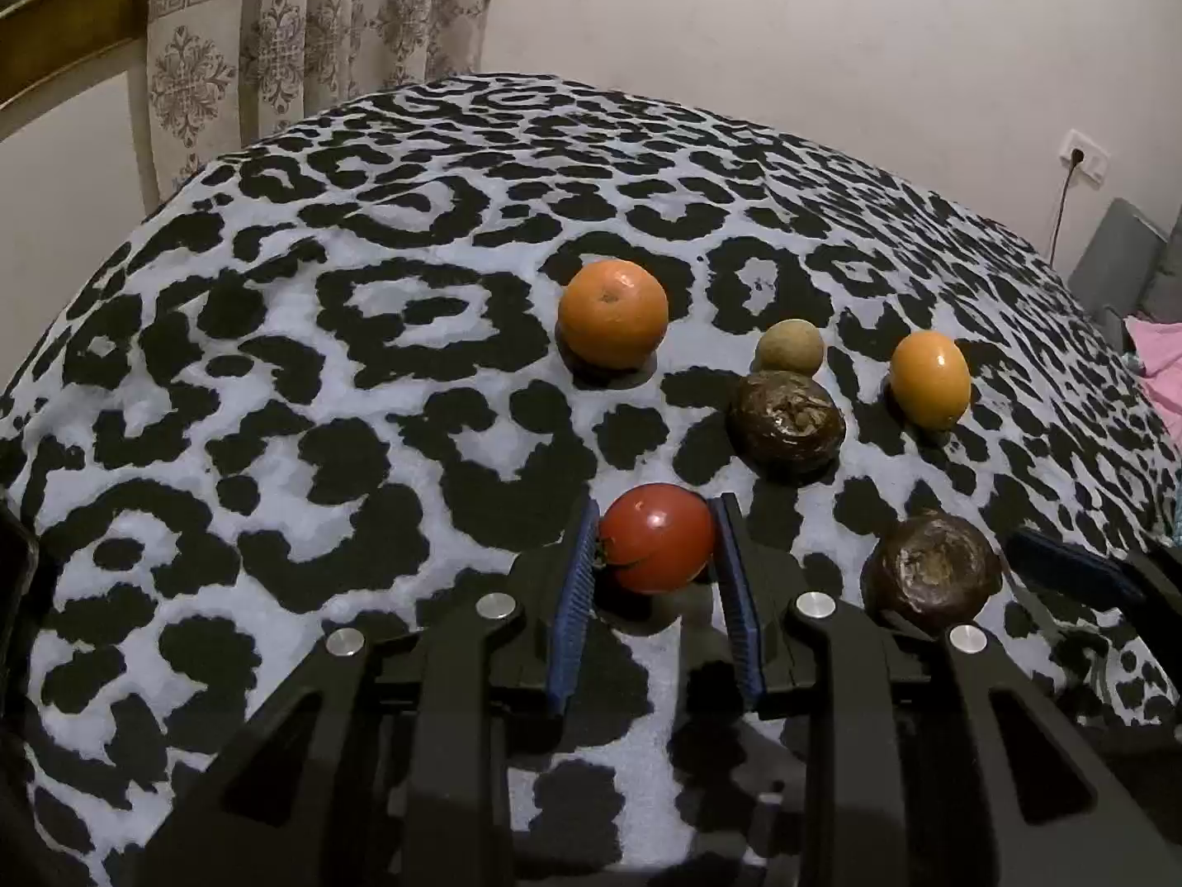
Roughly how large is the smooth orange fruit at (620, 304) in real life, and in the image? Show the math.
Physical size ≈ 3.8 cm
Opposite edges: (580, 357), (647, 271)
Size in pixels = √((647 − 580)² + (357 − 271)²) = 109 px
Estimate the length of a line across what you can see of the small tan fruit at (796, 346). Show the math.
Physical size ≈ 2.7 cm
Opposite edges: (758, 341), (824, 350)
Size in pixels = √((824 − 758)² + (350 − 341)²) = 67 px
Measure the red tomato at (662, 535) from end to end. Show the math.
Physical size ≈ 2.6 cm
Opposite edges: (606, 555), (712, 519)
Size in pixels = √((712 − 606)² + (555 − 519)²) = 112 px
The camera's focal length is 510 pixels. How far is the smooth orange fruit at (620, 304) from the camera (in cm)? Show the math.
Distance = focal length × physical size / size in pixels = 510 × 3.8 / 109 = 17.8 cm
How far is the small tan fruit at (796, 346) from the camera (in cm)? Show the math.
Distance = focal length × physical size / size in pixels = 510 × 2.7 / 67 = 20.6 cm
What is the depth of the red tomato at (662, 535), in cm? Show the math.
Distance = focal length × physical size / size in pixels = 510 × 2.6 / 112 = 11.8 cm
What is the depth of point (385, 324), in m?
0.172
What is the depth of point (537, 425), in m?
0.160
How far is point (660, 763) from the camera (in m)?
0.096
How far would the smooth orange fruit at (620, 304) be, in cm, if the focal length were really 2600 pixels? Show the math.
Distance = focal length × physical size / size in pixels = 2600 × 3.8 / 109 = 90.6 cm
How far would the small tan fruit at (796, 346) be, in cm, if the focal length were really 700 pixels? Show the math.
Distance = focal length × physical size / size in pixels = 700 × 2.7 / 67 = 28.2 cm
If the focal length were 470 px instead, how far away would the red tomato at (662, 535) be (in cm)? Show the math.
Distance = focal length × physical size / size in pixels = 470 × 2.6 / 112 = 10.9 cm
